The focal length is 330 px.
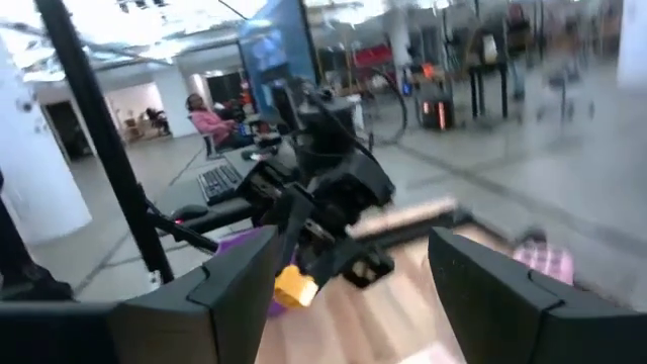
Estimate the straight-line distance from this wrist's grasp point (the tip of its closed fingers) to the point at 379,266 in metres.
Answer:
0.266

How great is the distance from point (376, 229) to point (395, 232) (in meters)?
0.055

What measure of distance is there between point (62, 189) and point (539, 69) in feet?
21.121

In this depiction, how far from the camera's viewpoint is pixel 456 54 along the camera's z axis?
16.281ft

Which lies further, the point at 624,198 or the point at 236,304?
the point at 624,198

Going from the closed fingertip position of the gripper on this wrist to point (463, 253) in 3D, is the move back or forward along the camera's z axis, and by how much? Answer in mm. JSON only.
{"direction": "back", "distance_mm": 25}

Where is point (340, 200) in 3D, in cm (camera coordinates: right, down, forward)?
(1.7, 1.9, 34.6)

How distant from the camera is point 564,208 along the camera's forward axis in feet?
7.873

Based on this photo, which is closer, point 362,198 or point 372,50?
point 362,198

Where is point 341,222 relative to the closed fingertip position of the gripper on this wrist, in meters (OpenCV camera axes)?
(0.007, 0.023, 0.235)

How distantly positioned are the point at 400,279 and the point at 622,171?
124.72 inches

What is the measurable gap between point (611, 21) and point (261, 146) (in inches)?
210.84

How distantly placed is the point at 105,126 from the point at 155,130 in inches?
203.01

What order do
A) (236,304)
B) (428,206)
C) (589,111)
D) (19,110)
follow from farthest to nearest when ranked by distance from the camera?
(589,111), (19,110), (428,206), (236,304)

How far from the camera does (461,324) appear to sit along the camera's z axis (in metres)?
0.086

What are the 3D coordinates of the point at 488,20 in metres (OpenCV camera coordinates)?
(2.415, -2.378, 4.798)

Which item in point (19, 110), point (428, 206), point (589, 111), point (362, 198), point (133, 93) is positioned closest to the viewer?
point (362, 198)

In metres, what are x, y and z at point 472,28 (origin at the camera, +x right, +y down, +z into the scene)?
(2.200, -2.283, 4.851)

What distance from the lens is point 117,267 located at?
2758 millimetres

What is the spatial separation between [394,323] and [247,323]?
0.553 meters

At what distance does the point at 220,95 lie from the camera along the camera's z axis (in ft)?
16.054

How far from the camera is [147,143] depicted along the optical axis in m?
5.263

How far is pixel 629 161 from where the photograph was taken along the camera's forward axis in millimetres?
2924

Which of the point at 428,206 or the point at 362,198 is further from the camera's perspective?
the point at 428,206

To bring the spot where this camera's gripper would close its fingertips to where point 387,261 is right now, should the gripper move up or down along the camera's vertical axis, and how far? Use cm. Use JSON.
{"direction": "down", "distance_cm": 6.7}

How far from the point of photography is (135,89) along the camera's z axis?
498.4 cm

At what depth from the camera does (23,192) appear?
10.968 feet
